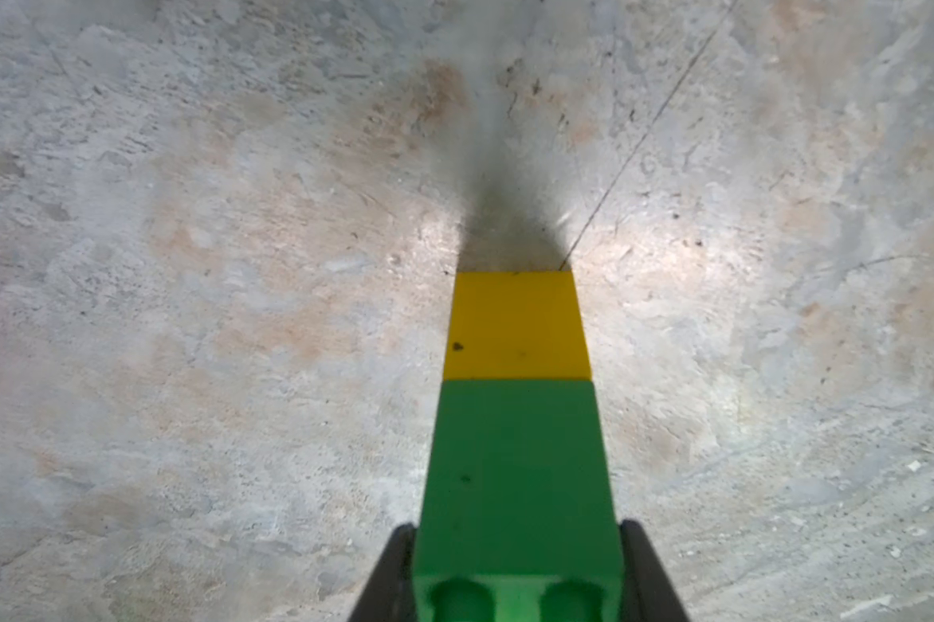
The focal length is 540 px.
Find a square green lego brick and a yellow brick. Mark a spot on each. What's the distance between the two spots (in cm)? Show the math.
Square green lego brick: at (519, 545), depth ~ 7.9 cm
Yellow brick: at (513, 330), depth ~ 12.2 cm
Gap across the image ~ 2.3 cm
Depth gap = 12.2 - 7.9 = 4.3 cm
Total distance = sqrt(gap across the image**2 + depth gap**2) = sqrt(2.3**2 + 4.3**2) = 4.9 cm
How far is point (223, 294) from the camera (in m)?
0.149
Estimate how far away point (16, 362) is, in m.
0.160
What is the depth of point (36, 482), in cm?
18.6
